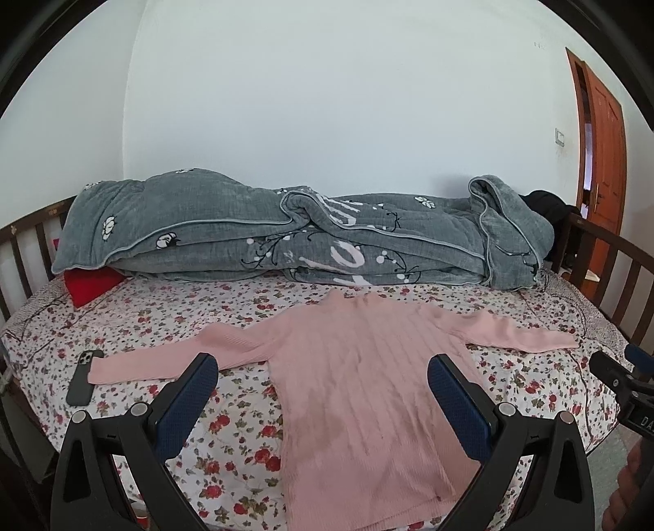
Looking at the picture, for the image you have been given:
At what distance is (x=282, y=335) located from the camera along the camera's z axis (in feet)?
1.557

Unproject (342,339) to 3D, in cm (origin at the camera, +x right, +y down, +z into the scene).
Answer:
(3.7, 10.5, 46.5)

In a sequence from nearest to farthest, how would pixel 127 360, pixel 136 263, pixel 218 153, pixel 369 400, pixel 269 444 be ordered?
pixel 269 444
pixel 369 400
pixel 127 360
pixel 136 263
pixel 218 153

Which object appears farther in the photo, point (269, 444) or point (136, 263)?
point (136, 263)

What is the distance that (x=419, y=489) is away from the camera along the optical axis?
0.710ft

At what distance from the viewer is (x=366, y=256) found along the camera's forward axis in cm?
67.0

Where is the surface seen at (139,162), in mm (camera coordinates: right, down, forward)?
(-847, -560, 829)

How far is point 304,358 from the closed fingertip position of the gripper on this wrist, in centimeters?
29.8

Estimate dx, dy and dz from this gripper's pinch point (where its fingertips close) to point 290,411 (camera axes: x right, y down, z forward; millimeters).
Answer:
(-46, 145, 190)

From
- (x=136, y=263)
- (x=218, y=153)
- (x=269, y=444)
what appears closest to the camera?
(x=269, y=444)

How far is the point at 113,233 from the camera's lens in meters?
0.550

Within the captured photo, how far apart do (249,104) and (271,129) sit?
151 millimetres

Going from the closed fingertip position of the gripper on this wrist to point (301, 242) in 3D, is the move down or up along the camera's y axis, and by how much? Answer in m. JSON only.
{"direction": "up", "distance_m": 0.146}

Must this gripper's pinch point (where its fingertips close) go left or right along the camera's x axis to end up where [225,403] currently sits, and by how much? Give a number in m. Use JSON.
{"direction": "left", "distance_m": 0.146}

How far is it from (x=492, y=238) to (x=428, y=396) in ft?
1.891

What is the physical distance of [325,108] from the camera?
2.562ft

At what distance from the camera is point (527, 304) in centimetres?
58.6

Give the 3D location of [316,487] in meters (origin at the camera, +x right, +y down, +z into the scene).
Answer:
(-0.008, 0.241, 0.227)

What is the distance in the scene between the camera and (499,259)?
636mm

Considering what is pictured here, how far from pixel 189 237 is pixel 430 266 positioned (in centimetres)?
67.7

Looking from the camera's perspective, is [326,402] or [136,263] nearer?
[326,402]

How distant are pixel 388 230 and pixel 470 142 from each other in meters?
0.647

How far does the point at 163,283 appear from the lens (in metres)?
0.673

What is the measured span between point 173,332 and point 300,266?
378 mm

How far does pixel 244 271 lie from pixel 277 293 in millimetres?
134

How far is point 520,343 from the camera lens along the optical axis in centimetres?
41.0

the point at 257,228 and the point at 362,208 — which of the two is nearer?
the point at 257,228
